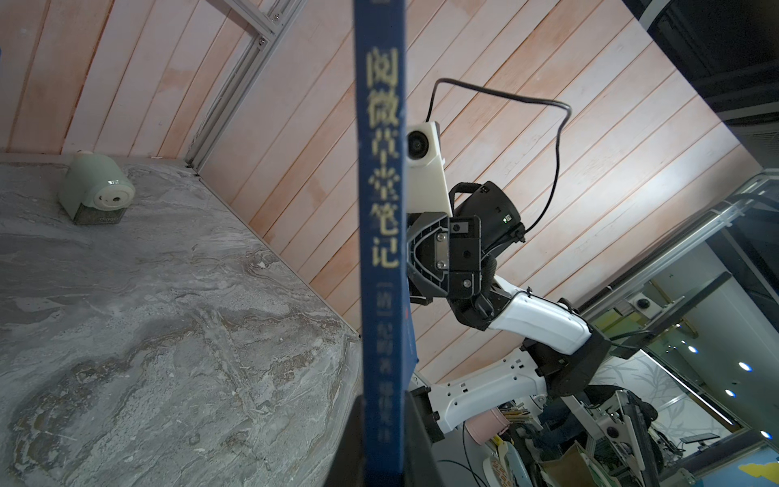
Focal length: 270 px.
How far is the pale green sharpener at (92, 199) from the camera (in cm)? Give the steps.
True span ≈ 9.9 cm
Opposite edges: (82, 224), (111, 159)
Apparent span = √((111 - 82)² + (224 - 159)²) = 71 px
Depth = focal length · true span / apparent span = 270 · 9.9 / 71 = 37.6 cm
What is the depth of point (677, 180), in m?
0.640
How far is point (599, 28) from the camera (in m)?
0.587
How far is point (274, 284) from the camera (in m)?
0.630
